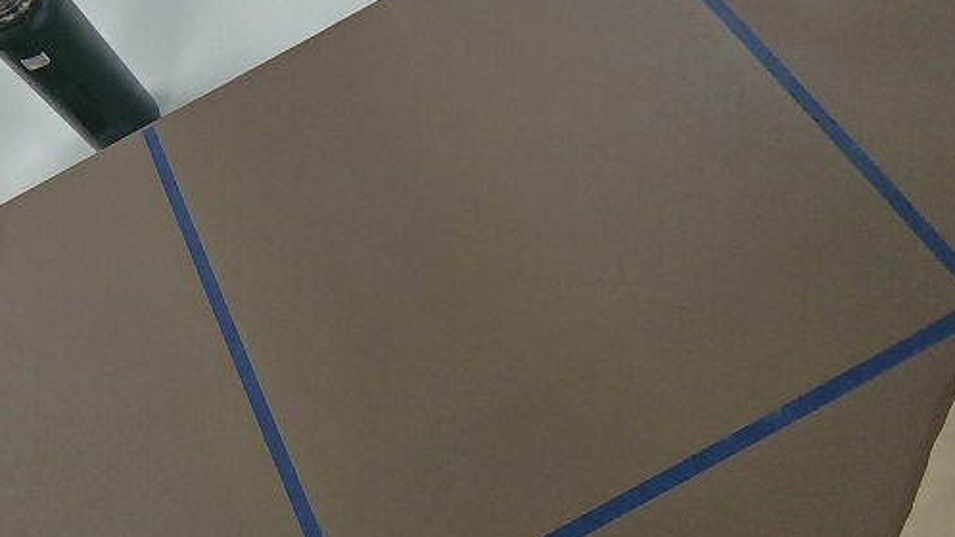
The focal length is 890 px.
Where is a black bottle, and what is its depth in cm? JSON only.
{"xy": [29, 22], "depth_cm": 65.2}
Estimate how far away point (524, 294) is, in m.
0.561
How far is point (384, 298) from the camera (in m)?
0.582
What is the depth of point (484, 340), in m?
0.555
